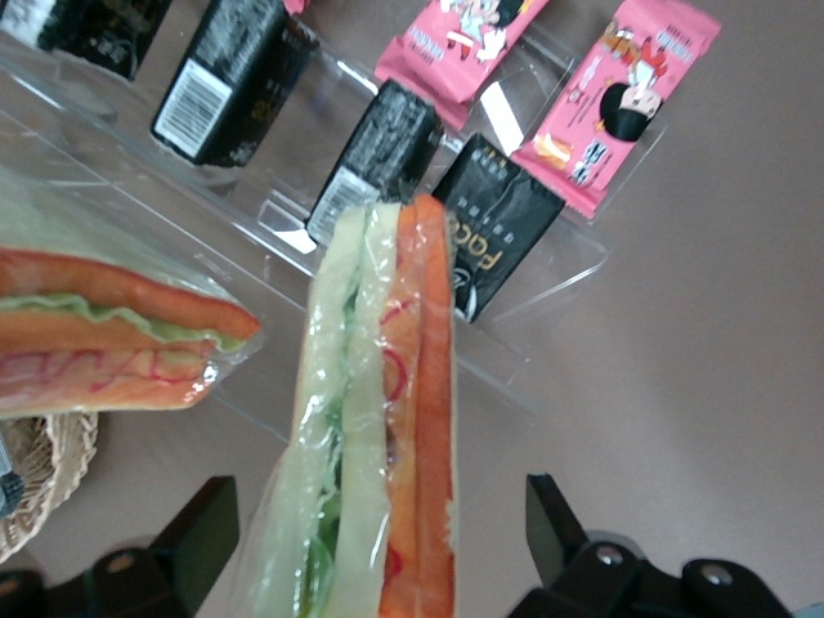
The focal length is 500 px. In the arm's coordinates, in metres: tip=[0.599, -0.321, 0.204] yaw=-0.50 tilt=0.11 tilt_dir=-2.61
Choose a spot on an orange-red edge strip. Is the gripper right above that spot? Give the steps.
Orange-red edge strip: pixel (435, 425)
Where the gripper would land: (386, 480)
Gap right in the picture ≈ 0.015 m
Gap up in the picture ≈ 0.020 m
Picture right, in the arm's axes = (cos(yaw), sin(yaw)) = (cos(-0.50), sin(-0.50)) = (0.878, -0.479)
Picture up, in the arm's axes = (-sin(yaw), cos(yaw)) = (0.479, 0.878)
Move = gap right × picture right + gap up × picture up = 0.015 × (0.878, -0.479) + 0.020 × (0.479, 0.878) = (0.023, 0.010) m
New position = tip + move = (0.599, -0.321) + (0.023, 0.010) = (0.622, -0.311) m
Distance to move = √(0.023² + 0.010²) = 0.025 m
Lined up (within 0.02 m)? 0.025 ≥ 0.02, so no
